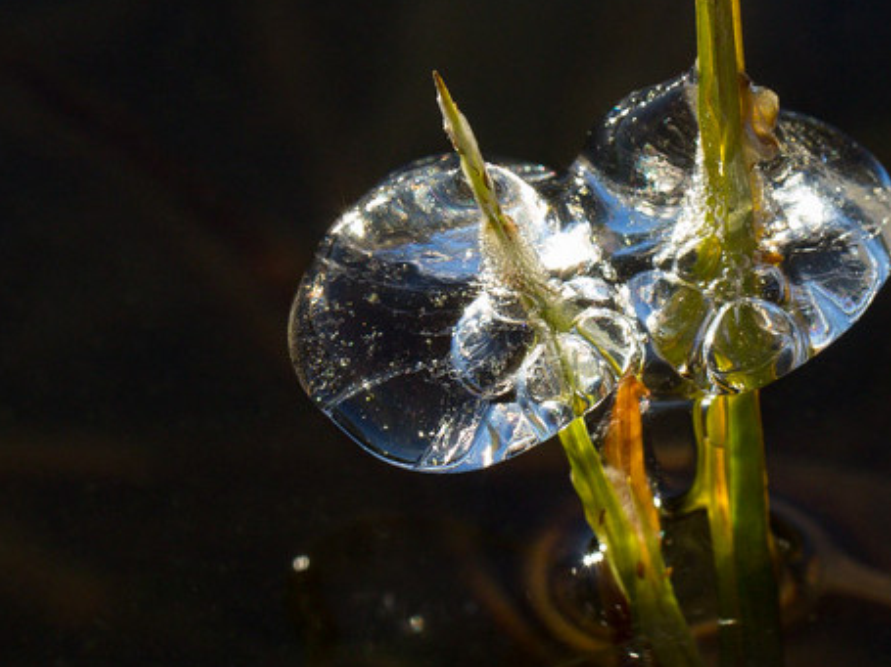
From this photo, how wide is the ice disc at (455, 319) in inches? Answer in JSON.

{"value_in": 0.9}

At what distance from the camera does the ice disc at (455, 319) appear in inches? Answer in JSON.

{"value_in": 6.1}

